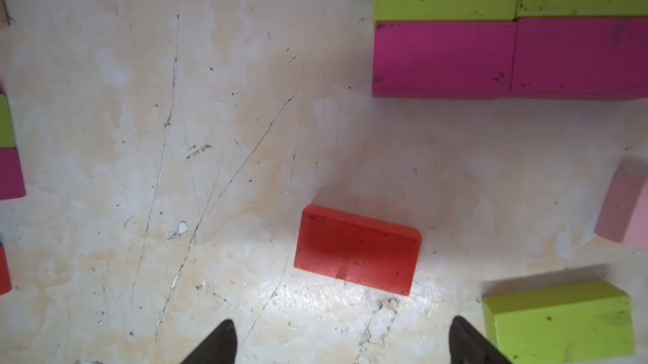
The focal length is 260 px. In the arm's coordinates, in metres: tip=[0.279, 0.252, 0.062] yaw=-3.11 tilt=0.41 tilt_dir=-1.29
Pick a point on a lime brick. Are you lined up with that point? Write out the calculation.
Lime brick: at (562, 323)
Going straight down, the gripper lands at: (349, 290)
Gap right in the image ≈ 0.102 m
Gap up in the image ≈ -0.011 m
Image right, in the arm's axes = (cos(yaw), sin(yaw)) = (cos(-3.11), sin(-3.11)) = (-1.000, -0.032)
Image up, in the arm's axes = (-sin(yaw), cos(yaw)) = (0.032, -1.000)
Move = gap right × image right + gap up × image up = 0.102 × (-1.000, -0.032) + (-0.011) × (0.032, -1.000) = (-0.102, 0.008) m
Goal = tip + move = (0.279, 0.252) + (-0.102, 0.008) = (0.177, 0.260) m
Length of the move = √((-0.102)² + 0.008²) = 0.102 m
Lined up (within 0.02 m)? 0.102 ≥ 0.02, so no
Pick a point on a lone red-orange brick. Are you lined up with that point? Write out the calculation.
Lone red-orange brick: at (358, 248)
Going straight down, the gripper lands at: (349, 290)
Gap right in the image ≈ 0.005 m
Gap up in the image ≈ 0.021 m
Image right, in the arm's axes = (cos(yaw), sin(yaw)) = (cos(-3.11), sin(-3.11)) = (-1.000, -0.032)
Image up, in the arm's axes = (-sin(yaw), cos(yaw)) = (0.032, -1.000)
Move = gap right × image right + gap up × image up = 0.005 × (-1.000, -0.032) + 0.021 × (0.032, -1.000) = (-0.004, -0.021) m
Goal = tip + move = (0.279, 0.252) + (-0.004, -0.021) = (0.275, 0.231) m
Length of the move = √((-0.004)² + (-0.021)²) = 0.021 m
Lined up (within 0.02 m)? 0.021 ≥ 0.02, so no
